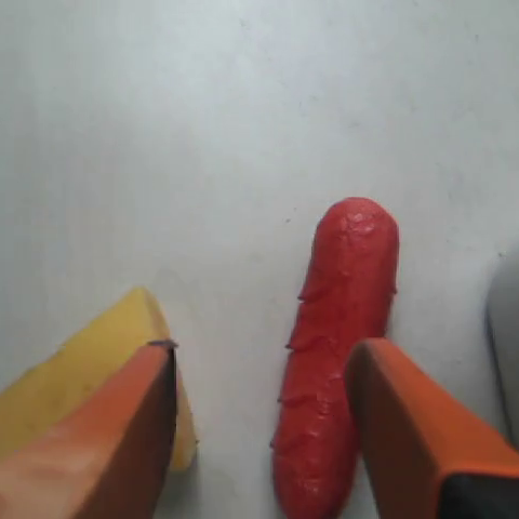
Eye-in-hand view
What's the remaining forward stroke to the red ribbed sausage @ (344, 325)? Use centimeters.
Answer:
Along the gripper's pointing direction, the red ribbed sausage @ (344, 325) lies ahead of the fingertips by 3.5 centimeters.
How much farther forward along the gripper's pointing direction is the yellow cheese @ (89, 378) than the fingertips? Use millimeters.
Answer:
In the gripper's forward direction, the gap from the tips to the yellow cheese @ (89, 378) measures 22 millimeters.
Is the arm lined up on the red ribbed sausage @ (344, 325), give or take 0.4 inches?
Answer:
No
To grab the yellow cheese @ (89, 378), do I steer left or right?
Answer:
The side of the gripper that the yellow cheese @ (89, 378) is on is the left.
